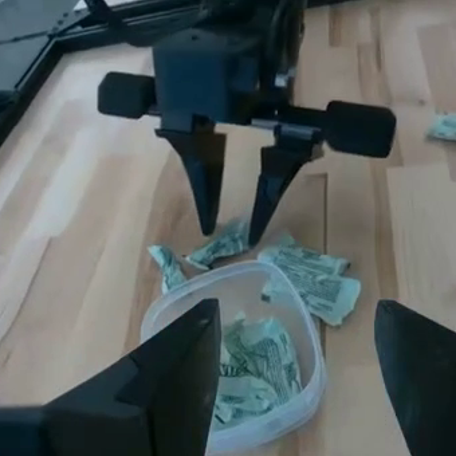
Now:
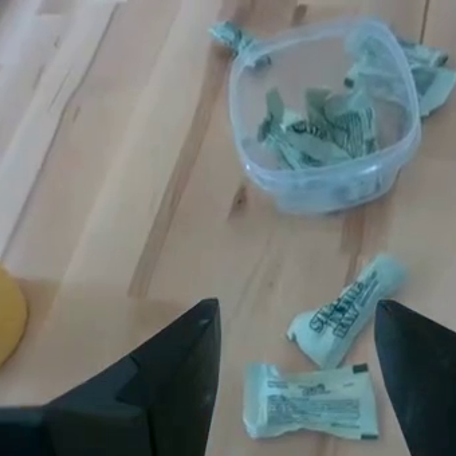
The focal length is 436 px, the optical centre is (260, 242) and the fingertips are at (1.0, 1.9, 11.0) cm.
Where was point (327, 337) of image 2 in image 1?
out of view
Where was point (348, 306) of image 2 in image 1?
out of view
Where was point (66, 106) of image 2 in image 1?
out of view
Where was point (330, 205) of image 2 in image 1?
[265, 437]
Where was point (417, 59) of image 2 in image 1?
[323, 268]
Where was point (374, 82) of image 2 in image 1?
[284, 308]
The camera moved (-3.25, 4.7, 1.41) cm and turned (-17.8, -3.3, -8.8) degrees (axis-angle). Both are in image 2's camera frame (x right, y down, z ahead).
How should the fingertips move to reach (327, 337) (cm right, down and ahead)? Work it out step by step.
Match in image 1: out of view, so can't triangulate
Depth ≈ 20.2 cm
Right of the camera = (x - centre x) · depth / focal length = (327 - 260) · 20.2 / 436 = 3.1 cm
Down from the camera = (y - centre y) · depth / focal length = (337 - 242) · 20.2 / 436 = 4.4 cm
Offset = (right, down, depth) - fingertips = (3.1, 4.4, 20.2) - (1.0, 1.9, 11.0) = (2.1, 2.5, 9.2) cm
Would closing now pinch that exact spot? no
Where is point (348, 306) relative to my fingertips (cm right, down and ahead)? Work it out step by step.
Match in image 1: out of view, so can't triangulate
Depth ≈ 20.4 cm
Right of the camera = (x - centre x) · depth / focal length = (348 - 260) · 20.4 / 436 = 4.1 cm
Down from the camera = (y - centre y) · depth / focal length = (306 - 242) · 20.4 / 436 = 3.0 cm
Offset = (right, down, depth) - fingertips = (4.1, 3.0, 20.4) - (1.0, 1.9, 11.0) = (3.1, 1.1, 9.4) cm
Would closing now pinch that exact spot? no
